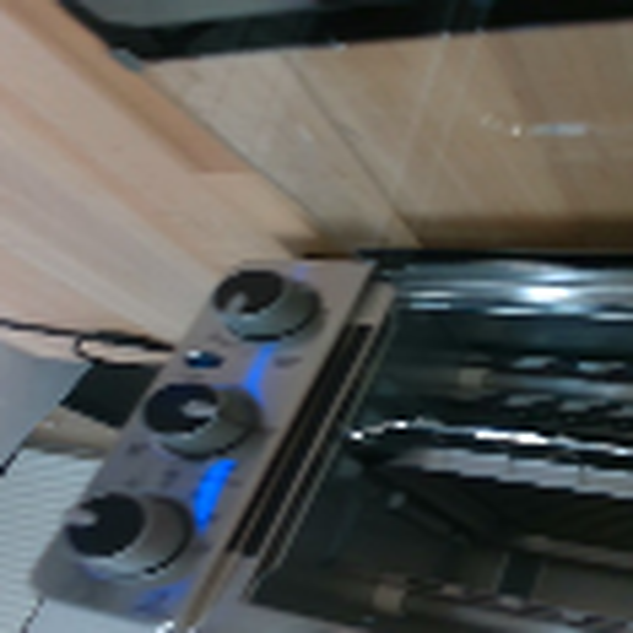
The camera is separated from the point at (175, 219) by 16.4 inches.
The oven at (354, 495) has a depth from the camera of 13.6 inches.
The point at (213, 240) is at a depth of 16.9 inches.
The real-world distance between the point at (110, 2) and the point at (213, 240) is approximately 8.8 inches.
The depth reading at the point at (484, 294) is 13.7 inches.
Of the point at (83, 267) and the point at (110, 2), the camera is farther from the point at (83, 267).
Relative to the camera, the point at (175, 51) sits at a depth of 9.0 inches.
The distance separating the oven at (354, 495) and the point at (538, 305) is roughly 4.7 inches.
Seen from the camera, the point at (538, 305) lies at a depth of 13.5 inches.
